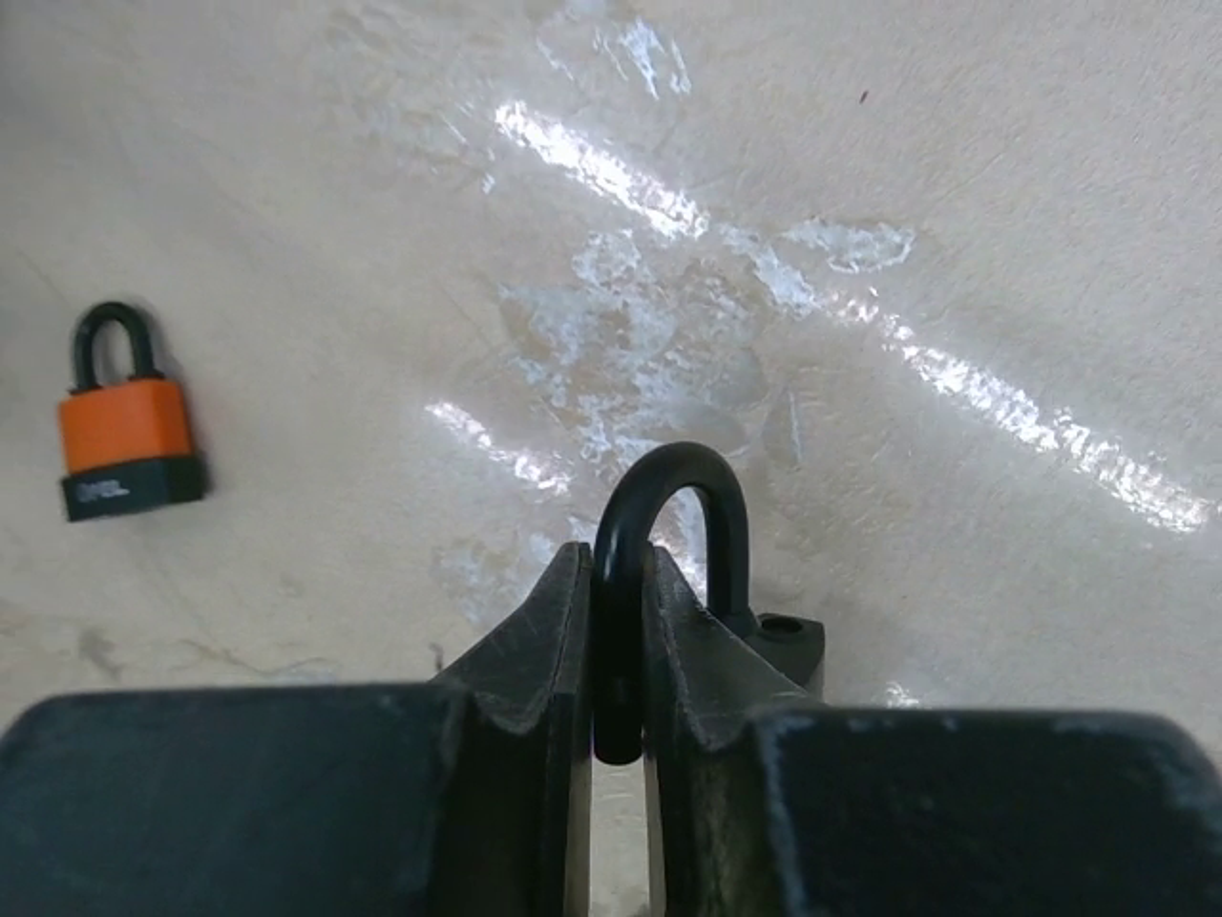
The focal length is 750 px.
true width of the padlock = 1.6 in.
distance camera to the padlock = 9.4 in.
